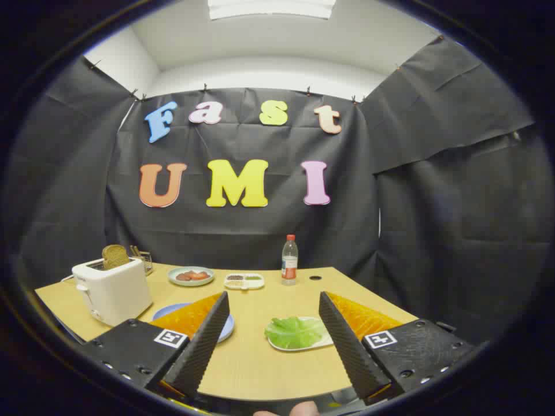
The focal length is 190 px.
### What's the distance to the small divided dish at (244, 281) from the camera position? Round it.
From the look of it, the small divided dish at (244, 281) is 68cm from the camera.

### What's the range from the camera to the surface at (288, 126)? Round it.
The scene depth at the surface at (288, 126) is 112cm.

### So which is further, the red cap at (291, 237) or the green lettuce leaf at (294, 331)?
Between the green lettuce leaf at (294, 331) and the red cap at (291, 237), the one that lies farther from the camera is the red cap.

